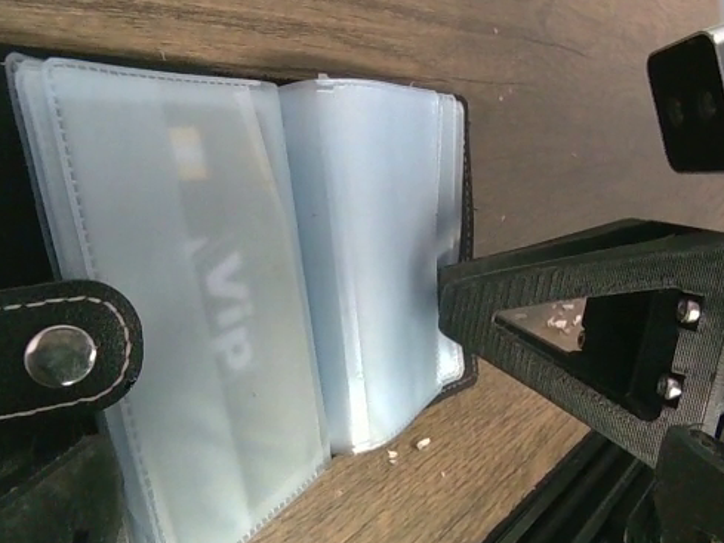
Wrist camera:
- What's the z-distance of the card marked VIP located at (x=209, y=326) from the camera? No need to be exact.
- 12 cm.
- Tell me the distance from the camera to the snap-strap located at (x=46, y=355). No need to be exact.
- 9 cm.
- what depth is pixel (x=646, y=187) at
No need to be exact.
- 36 cm.
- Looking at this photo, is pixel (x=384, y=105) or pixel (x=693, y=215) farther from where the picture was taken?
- Pixel (x=693, y=215).
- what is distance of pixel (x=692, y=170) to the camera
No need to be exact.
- 18 cm.
